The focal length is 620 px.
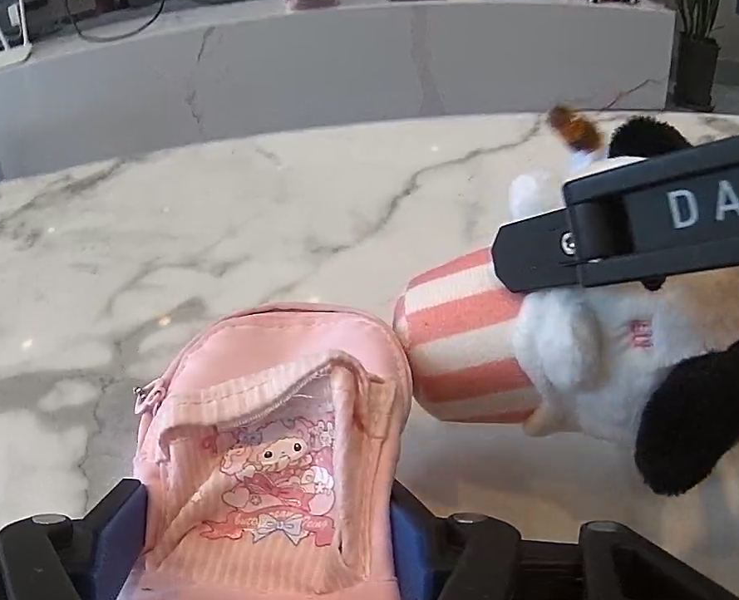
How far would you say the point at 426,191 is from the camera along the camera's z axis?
1.319ft

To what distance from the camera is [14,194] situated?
43.8 centimetres

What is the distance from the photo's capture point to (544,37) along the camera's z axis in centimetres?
144.5

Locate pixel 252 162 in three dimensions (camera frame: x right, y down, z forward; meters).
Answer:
(-0.084, -0.102, 0.443)

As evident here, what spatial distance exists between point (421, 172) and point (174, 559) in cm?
34.5

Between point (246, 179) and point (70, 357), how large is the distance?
190mm

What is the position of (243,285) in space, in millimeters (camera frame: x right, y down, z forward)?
(-67, -8, 327)

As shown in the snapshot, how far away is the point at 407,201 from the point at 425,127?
0.398 feet

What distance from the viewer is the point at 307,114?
1453mm

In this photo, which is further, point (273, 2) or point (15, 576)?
point (273, 2)

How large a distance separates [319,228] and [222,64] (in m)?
1.128

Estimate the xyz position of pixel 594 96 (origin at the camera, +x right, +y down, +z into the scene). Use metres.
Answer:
(0.632, -0.556, 1.569)

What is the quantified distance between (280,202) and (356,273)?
95 millimetres

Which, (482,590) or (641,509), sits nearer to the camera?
(482,590)

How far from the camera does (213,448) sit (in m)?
0.137

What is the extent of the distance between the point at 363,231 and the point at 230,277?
0.275 ft

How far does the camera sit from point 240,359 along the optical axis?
15.0cm

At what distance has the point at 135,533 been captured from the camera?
0.377ft

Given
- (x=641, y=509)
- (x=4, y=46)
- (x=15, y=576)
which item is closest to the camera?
(x=15, y=576)

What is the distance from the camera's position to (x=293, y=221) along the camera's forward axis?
0.375 m

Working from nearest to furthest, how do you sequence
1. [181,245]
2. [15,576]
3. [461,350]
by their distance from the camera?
[15,576], [461,350], [181,245]

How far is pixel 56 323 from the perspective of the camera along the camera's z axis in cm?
30.7

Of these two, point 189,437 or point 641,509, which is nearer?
point 189,437
